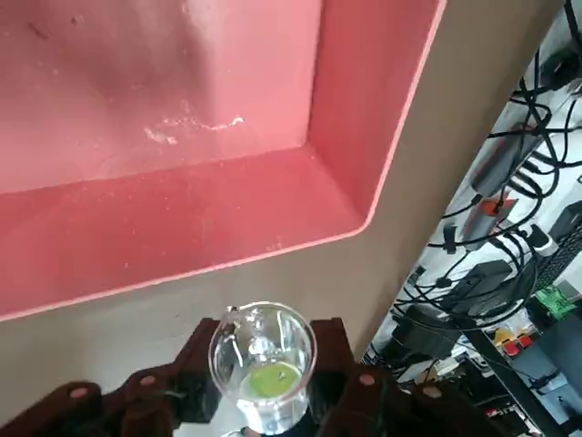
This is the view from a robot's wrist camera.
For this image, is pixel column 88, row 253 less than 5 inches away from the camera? No
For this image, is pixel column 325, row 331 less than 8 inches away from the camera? Yes
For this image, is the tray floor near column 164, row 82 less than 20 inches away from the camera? Yes
